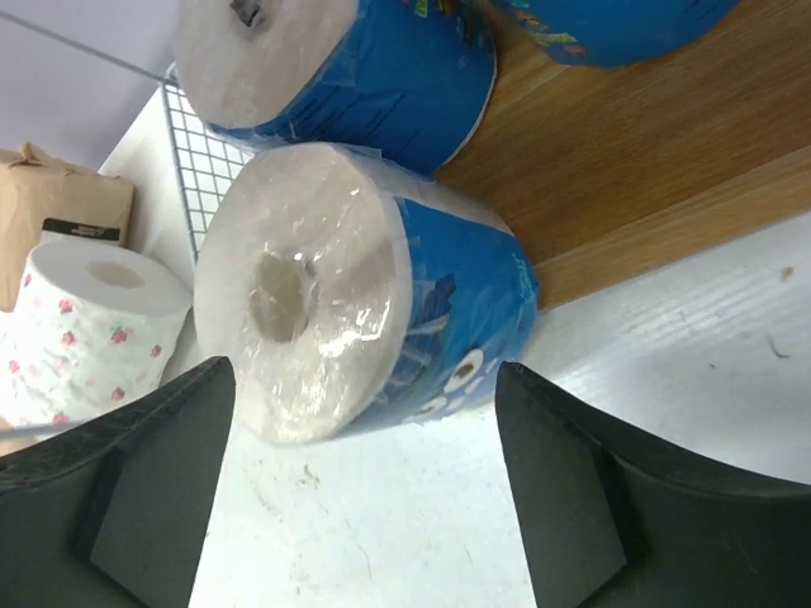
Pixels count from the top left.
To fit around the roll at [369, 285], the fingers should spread 0.096 m.
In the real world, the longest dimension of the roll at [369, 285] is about 0.137 m.
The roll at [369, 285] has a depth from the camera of 0.171 m.
